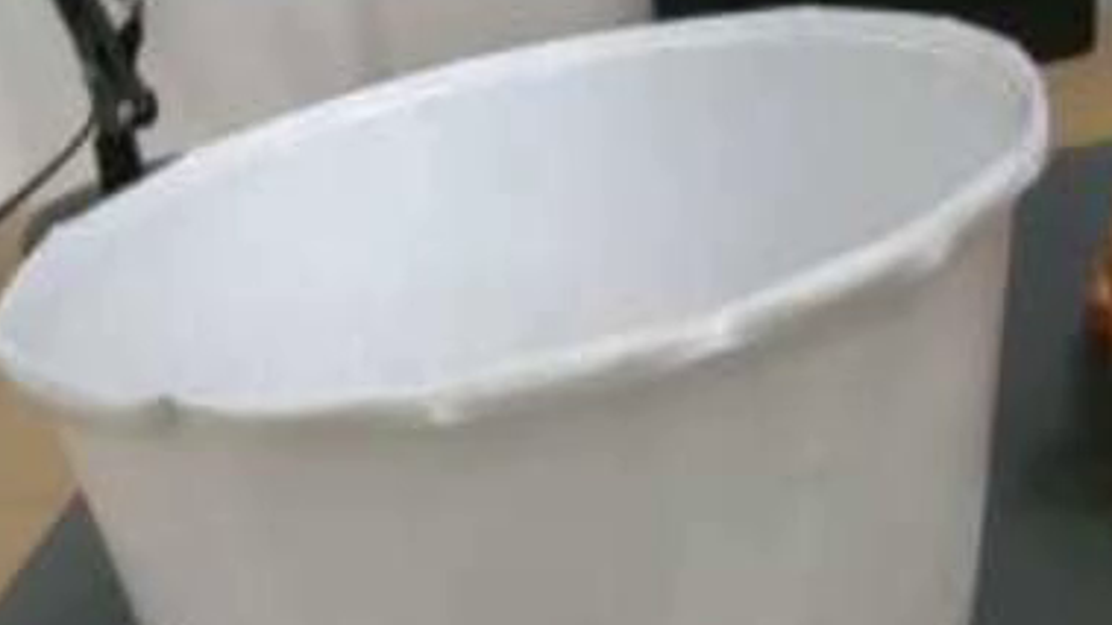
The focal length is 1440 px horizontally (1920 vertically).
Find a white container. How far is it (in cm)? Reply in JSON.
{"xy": [529, 400], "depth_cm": 22.3}
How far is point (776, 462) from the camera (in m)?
0.242
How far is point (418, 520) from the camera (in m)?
0.236
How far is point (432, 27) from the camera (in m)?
0.848
